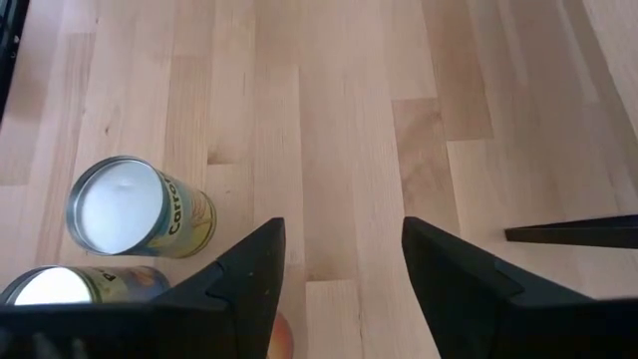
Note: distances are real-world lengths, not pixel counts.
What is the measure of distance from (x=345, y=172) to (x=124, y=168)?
0.602ft

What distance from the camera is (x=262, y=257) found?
0.074 metres

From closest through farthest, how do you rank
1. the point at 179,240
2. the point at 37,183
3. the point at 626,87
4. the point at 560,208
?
the point at 626,87, the point at 179,240, the point at 560,208, the point at 37,183

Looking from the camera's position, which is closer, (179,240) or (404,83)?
(179,240)

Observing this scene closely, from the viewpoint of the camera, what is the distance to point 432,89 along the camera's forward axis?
12.89 inches

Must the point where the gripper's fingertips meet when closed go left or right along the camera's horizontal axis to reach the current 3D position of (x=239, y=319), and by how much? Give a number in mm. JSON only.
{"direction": "left", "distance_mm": 25}

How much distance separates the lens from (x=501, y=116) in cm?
31.5

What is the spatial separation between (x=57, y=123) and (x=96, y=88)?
0.055 metres

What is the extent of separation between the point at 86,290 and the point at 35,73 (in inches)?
12.06

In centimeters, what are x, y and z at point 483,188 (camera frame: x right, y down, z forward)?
(15.4, 1.1, 29.8)

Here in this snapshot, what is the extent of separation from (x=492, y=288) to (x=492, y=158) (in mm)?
280

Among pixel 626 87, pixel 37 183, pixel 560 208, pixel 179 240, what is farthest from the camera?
pixel 37 183

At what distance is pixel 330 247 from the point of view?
29.3 centimetres

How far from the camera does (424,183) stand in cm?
30.3

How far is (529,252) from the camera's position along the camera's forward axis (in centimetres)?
28.0

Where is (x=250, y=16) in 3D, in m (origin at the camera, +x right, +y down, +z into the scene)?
(-0.077, -0.183, 0.365)

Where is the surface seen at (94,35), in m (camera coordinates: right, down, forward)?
(-0.261, -0.166, 0.373)

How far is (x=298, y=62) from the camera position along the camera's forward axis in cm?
34.5

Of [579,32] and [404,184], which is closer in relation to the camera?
[579,32]

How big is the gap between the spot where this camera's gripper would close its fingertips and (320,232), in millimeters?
190

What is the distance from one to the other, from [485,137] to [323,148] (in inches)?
6.21

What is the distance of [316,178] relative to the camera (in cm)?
31.1

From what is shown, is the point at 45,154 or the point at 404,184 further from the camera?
the point at 45,154

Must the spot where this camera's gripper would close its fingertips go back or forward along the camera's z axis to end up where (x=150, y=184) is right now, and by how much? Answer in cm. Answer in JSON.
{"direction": "forward", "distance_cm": 10.9}

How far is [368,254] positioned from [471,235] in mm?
94

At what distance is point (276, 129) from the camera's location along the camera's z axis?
327 millimetres

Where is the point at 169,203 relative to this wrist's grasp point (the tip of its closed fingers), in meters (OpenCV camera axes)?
(-0.113, 0.000, 0.114)
